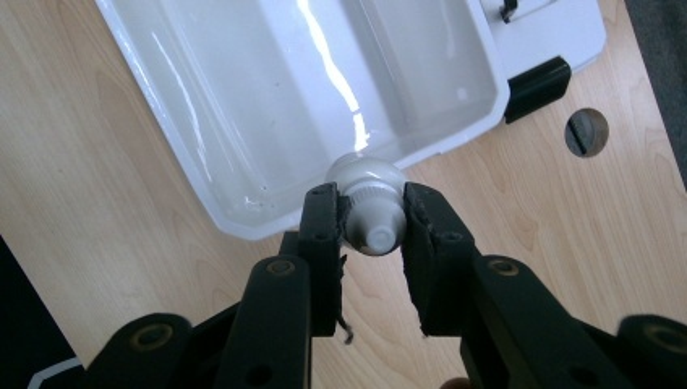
(1) Could you tell me how far apart point [313, 78] and point [462, 23] really are? Tell me briefly.
Solution: About 5.4 inches.
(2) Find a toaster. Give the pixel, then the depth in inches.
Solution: I can't spot any toaster.
(3) What's the length of the vector from point [467, 72] to point [376, 371]? Tell me briefly.
Solution: Around 10.8 inches.
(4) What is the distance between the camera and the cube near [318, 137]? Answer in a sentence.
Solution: I can't tell, because I don't see any cube.
